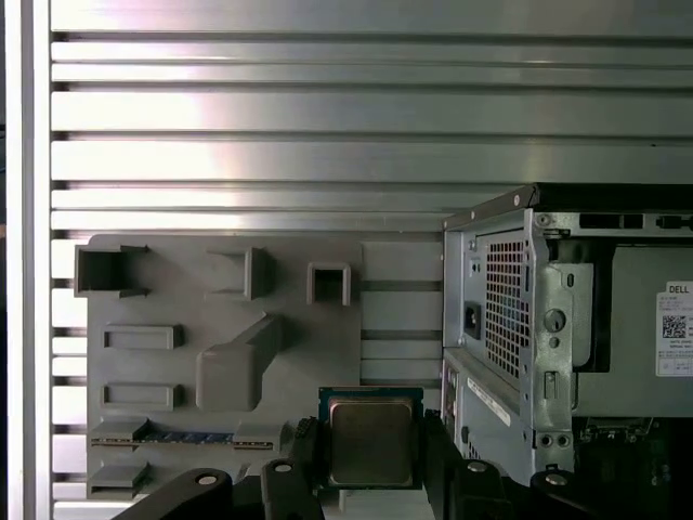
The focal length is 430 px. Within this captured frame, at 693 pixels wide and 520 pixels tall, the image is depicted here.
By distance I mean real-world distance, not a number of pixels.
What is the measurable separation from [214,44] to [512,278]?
0.291 metres

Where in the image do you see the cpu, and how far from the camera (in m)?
[370, 439], 0.148 m

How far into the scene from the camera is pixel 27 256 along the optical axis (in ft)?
1.136

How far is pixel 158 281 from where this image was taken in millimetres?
338

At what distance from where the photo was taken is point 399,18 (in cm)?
34.2

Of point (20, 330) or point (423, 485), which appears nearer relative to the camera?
point (423, 485)

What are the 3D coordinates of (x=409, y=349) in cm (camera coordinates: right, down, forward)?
(5.1, 6.8, 34.6)

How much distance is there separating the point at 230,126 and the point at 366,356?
21.6 cm

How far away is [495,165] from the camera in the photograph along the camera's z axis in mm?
344

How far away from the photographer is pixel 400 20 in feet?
1.120

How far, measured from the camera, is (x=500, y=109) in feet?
1.124

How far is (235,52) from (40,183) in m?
0.190

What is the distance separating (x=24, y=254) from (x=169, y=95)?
0.175 m

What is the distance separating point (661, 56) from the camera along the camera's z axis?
0.343 metres

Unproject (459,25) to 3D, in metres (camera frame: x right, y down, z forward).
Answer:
(0.091, -0.193, 0.341)

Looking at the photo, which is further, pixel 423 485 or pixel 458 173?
pixel 458 173

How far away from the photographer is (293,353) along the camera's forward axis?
0.339m
